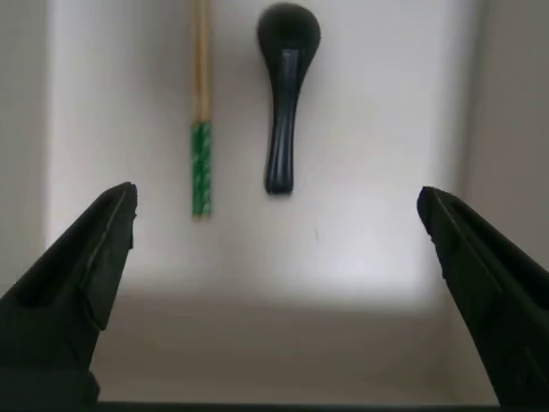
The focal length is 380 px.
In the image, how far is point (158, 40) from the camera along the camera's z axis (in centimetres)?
28.6

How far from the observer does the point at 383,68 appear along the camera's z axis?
308 mm

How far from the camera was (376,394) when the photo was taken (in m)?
0.304

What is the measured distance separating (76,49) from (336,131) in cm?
21.5

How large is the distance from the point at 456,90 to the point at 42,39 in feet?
1.067

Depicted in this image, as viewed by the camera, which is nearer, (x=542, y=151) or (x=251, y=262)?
(x=542, y=151)

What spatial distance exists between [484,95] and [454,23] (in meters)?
0.067

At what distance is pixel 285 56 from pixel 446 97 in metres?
0.143

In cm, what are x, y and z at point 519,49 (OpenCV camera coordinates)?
(16.4, -10.5, 25.8)

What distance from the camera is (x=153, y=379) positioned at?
302mm

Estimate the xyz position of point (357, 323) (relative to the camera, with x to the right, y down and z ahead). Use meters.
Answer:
(0.071, 0.102, 0.329)

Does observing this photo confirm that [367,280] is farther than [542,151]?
Yes

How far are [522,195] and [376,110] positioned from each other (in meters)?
0.124

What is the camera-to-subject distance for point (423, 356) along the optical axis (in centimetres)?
31.9

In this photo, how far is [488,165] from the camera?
28.2 centimetres

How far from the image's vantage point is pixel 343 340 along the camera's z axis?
330 millimetres

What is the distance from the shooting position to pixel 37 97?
25.7cm

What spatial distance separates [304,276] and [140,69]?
0.217 metres

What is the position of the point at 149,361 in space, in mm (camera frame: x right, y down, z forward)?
(-107, 133, 311)

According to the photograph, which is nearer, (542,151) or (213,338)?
(542,151)

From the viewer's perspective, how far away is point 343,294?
326mm
